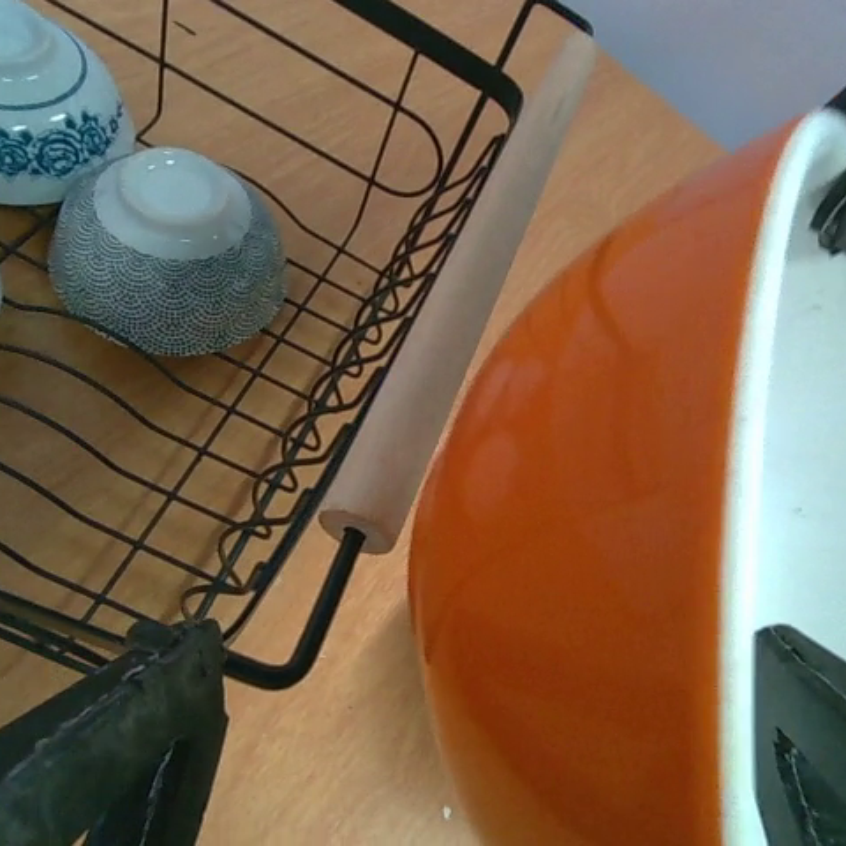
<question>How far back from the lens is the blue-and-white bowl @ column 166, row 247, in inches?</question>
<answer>About 12.5 in.</answer>
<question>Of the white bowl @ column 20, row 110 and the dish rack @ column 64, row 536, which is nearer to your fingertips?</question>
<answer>The dish rack.</answer>
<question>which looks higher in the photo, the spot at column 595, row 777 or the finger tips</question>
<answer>The finger tips.</answer>
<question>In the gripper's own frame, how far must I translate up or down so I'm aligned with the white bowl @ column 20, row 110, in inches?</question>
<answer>Up 2.4 in.</answer>
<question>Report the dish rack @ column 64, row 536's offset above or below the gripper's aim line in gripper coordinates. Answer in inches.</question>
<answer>Down 4.2 in.</answer>
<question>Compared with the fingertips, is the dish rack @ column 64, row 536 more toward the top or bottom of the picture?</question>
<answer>Top.</answer>
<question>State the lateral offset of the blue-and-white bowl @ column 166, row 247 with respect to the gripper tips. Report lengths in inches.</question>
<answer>Left 5.8 in.</answer>
